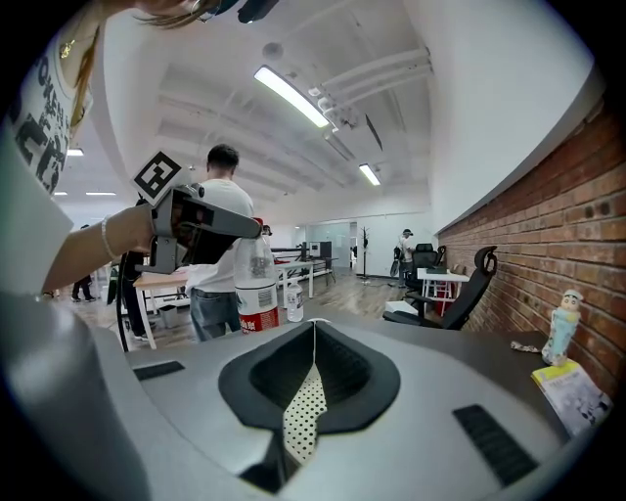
**Question:** Find a bottle and give the pixel.
**Answer:** (255,286)

